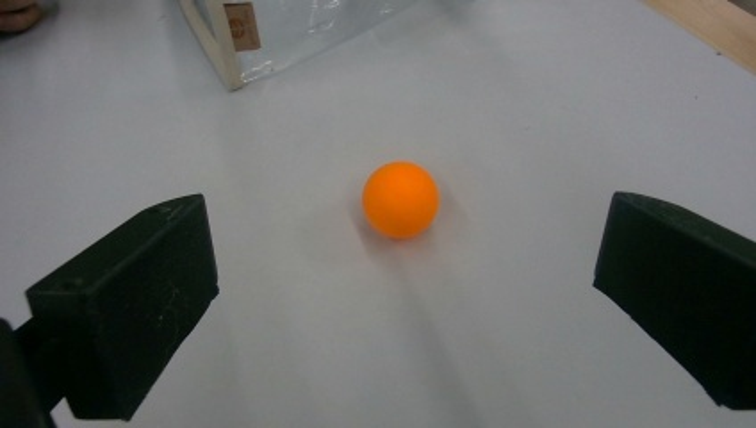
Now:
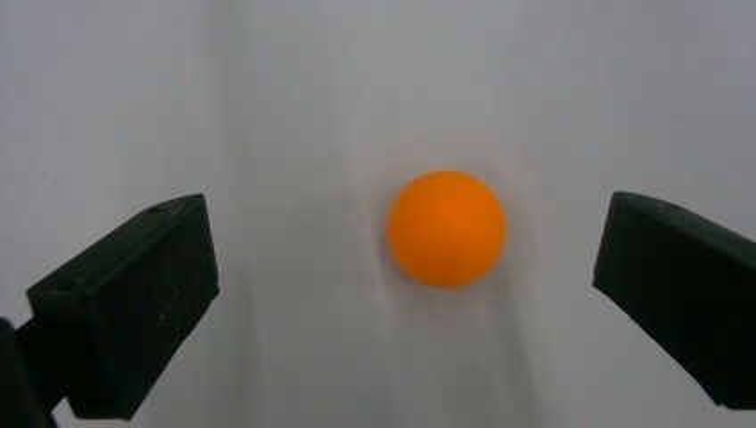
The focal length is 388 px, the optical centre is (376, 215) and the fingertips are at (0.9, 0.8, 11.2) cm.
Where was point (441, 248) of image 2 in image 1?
[398, 205]
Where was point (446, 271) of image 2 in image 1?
[405, 222]
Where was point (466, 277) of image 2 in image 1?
[416, 226]
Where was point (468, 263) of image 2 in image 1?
[417, 213]
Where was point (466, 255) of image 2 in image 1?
[415, 208]
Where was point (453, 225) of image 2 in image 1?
[404, 188]
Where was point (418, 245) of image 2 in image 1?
[384, 206]
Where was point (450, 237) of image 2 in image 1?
[403, 196]
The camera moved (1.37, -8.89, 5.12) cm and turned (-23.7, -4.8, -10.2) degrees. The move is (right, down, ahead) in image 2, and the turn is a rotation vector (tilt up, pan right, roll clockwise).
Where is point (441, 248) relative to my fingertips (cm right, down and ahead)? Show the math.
Match in image 1: (398, 205)
Lens distortion: small
Without the rotation = (398, 205) rotated by (23.7, 4.8, 10.2) degrees = (452, 41)
Disparity in y = 41 − 248 = -207 px
Pixels from centre = 41 − 215 = -174 px
Depth = (focal length × move down − pixels from centre × move ahead) / disparity = (388 × (-8.89) − (-174) × 5.12) / (-207) = (-3449.32 − (-890.88)) / (-207) = -2558.44 / (-207) = 12.4 cm
Right of the camera = (x − centre x) × depth / focal length = (441 − 376) × 12.4 / 388 = 2.1 cm
Down from the camera = (y − centre y) × depth / focal length = (248 − 215) × 12.4 / 388 = 1.1 cm
From the fingertips = (right, down, depth) − fingertips = (2.1, 1.1, 12.4) − (0.9, 0.8, 11.2) = (1.2, 0.3, 1.2) cm
Between the fingers? maybe
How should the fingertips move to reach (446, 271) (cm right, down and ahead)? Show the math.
Match in image 1: (405, 222)
Lens distortion: small
Without the rotation = (405, 222) rotated by (23.7, 4.8, 10.2) degrees = (455, 62)
Disparity in y = 62 − 271 = -209 px
Pixels from centre = 62 − 215 = -153 px
Depth = (focal length × move down − pixels from centre × move ahead) / disparity = (388 × (-8.89) − (-153) × 5.12) / (-209) = (-3449.32 − (-783.36)) / (-209) = -2665.96 / (-209) = 12.8 cm
Right of the camera = (x − centre x) × depth / focal length = (446 − 376) × 12.8 / 388 = 2.3 cm
Down from the camera = (y − centre y) × depth / focal length = (271 − 215) × 12.8 / 388 = 1.8 cm
From the fingertips = (right, down, depth) − fingertips = (2.3, 1.8, 12.8) − (0.9, 0.8, 11.2) = (1.4, 1.0, 1.6) cm
Between the fingers? maybe
